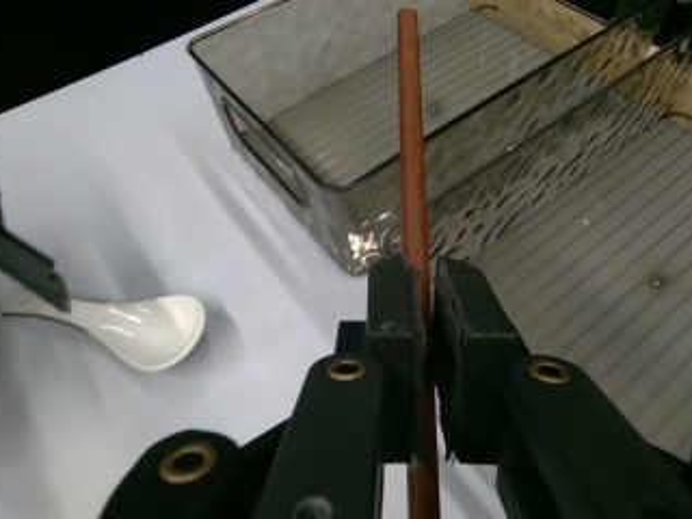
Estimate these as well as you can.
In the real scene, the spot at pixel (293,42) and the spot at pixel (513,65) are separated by 16.5 centimetres, point to point.
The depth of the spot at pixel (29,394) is 25.5 centimetres.
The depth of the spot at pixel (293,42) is 31.9 centimetres.
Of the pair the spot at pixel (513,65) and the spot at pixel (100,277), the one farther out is the spot at pixel (513,65).
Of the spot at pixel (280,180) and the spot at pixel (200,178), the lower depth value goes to the spot at pixel (280,180).
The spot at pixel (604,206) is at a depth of 27.3 centimetres.
